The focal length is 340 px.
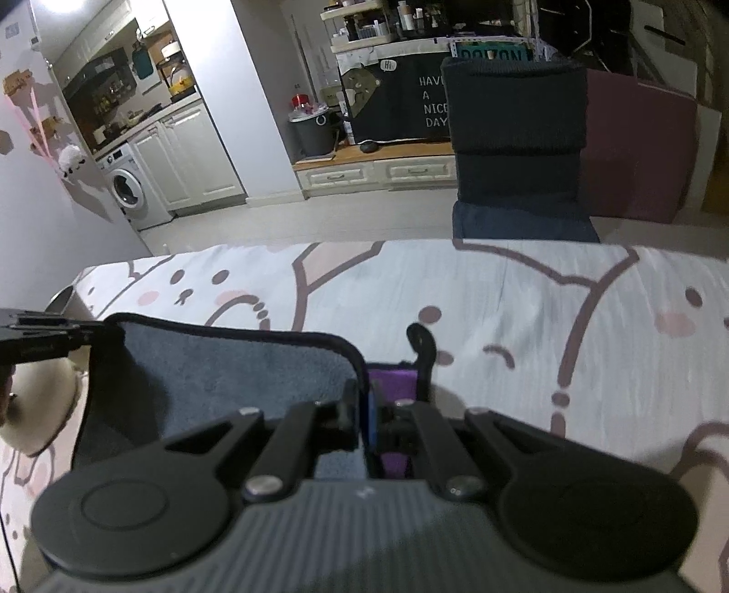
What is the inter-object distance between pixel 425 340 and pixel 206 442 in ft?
0.701

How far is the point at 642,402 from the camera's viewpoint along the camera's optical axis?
0.593 feet

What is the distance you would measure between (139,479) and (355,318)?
25.7 cm

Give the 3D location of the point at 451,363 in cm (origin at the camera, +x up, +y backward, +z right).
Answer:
(-4.0, -24.9, 6.6)

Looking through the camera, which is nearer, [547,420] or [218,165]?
[547,420]

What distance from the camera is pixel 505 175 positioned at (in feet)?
2.723

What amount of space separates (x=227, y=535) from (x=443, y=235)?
1598 mm

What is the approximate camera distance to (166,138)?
1.890 m

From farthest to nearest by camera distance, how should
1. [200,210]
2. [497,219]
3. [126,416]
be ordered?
1. [200,210]
2. [497,219]
3. [126,416]

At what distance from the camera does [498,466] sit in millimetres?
64

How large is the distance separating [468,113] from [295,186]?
151.2 cm

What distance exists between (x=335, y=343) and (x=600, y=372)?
0.650 feet

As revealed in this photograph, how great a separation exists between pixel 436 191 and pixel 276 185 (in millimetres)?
1023

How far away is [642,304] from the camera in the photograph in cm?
23.1

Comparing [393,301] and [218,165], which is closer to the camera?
[393,301]

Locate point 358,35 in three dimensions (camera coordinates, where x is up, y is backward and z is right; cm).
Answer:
(141.5, -132.6, -2.9)

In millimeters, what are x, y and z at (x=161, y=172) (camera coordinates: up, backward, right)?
(1083, -2152, -1587)

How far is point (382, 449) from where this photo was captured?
0.093 m

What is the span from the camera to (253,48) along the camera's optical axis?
1381 millimetres

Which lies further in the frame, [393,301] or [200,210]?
[200,210]

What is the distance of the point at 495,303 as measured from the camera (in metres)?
0.276

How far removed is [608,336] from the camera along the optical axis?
22.4 cm

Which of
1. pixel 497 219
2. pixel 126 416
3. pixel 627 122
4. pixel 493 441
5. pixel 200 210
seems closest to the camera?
pixel 493 441
